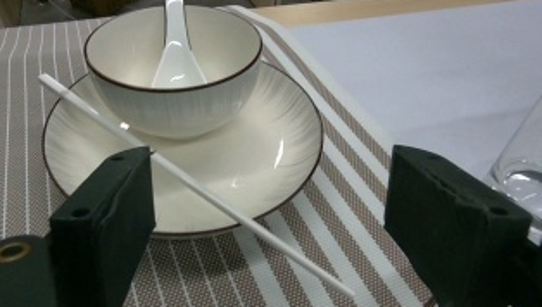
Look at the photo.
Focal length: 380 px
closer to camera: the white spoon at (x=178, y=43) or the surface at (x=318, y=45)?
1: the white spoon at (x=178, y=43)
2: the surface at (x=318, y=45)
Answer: 1
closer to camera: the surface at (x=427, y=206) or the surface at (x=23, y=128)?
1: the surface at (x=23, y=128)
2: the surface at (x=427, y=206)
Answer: 2
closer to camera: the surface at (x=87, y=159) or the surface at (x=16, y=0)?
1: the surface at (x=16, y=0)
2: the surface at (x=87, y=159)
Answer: 2
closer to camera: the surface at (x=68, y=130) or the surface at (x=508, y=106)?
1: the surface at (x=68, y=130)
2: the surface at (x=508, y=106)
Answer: 1
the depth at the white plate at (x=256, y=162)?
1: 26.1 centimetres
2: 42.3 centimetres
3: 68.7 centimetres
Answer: 1
